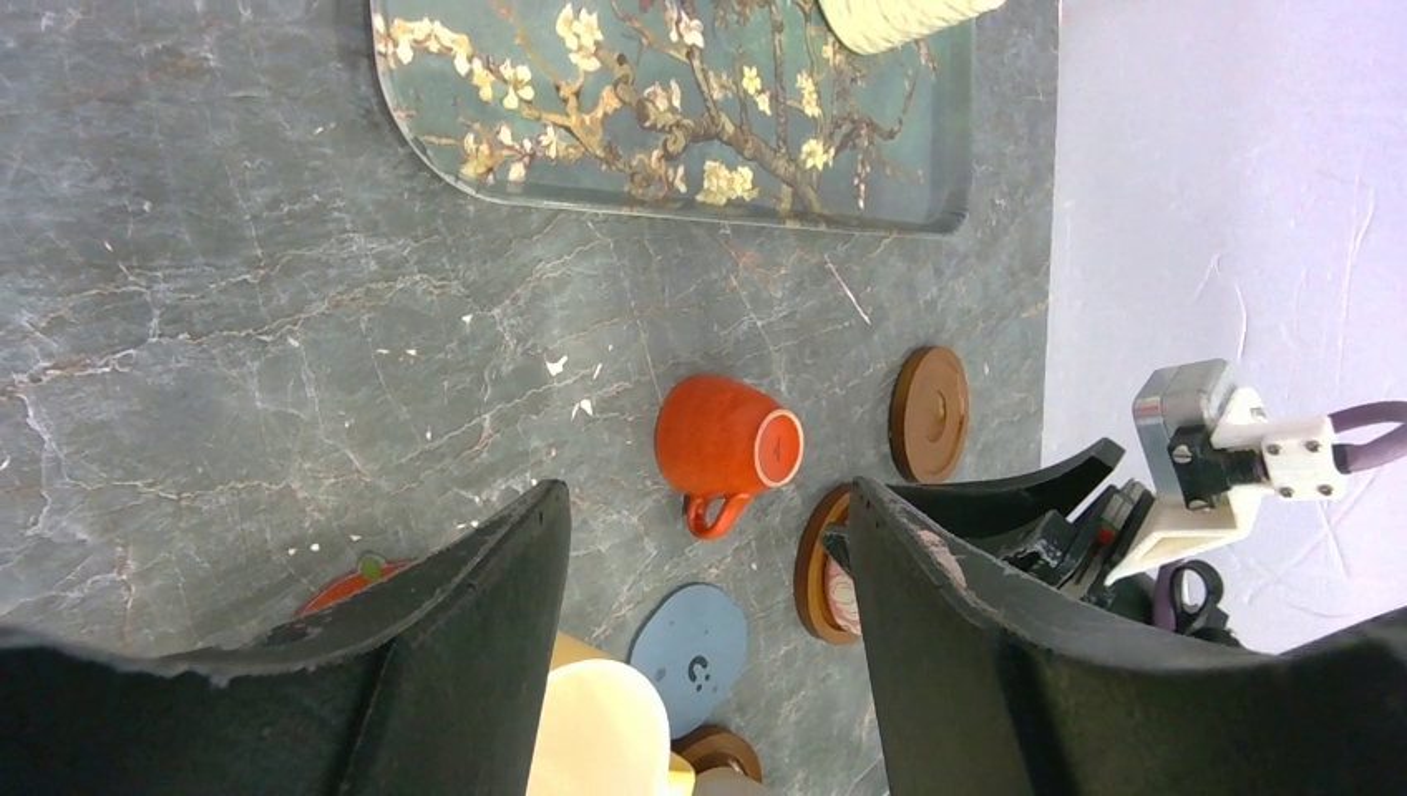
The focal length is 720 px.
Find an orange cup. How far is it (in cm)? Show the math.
Pixel: (730, 440)
Edges: (673, 390), (759, 493)
Apparent size = sqrt((759 - 673)^2 + (493 - 390)^2) = 134 px
Real size: about 6.8 cm
Distance from the camera = focal length * real size / apparent size = 720 * 6.8 / 134 = 36.5 cm
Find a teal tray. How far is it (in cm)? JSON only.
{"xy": [691, 108], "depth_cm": 35.5}
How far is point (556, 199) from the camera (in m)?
0.305
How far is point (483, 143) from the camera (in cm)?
28.1
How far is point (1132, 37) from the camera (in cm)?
69.8
